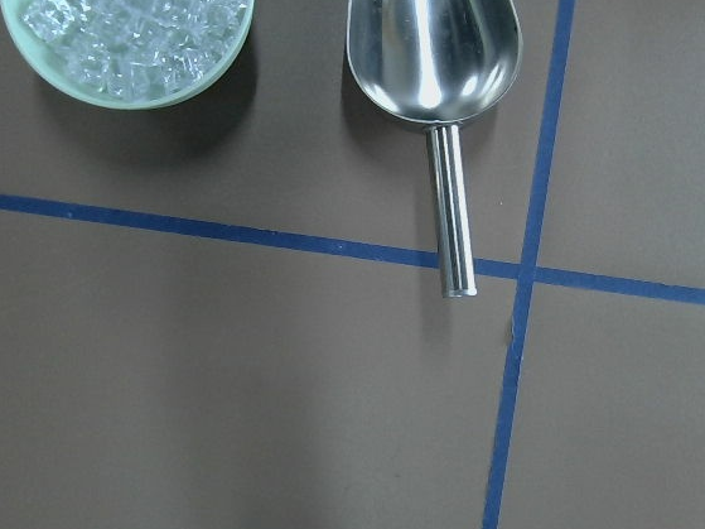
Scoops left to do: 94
Question: The metal scoop at (431, 28) to the surface at (438, 128), how far? (Unit: cm)
Answer: 6.7 cm

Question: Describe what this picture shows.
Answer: A shiny metal scoop and a pale green bowl of clear, ice-like pieces sit on a grey-brown surface marked with crossing blue lines.

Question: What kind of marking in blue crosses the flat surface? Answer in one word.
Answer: Lines

Question: What distance separates the metal scoop at (431, 28) from the camera? (Unit: cm)
Answer: 33.9 cm

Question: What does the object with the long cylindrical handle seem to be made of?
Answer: Shiny metal

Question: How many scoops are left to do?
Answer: 94 scoops

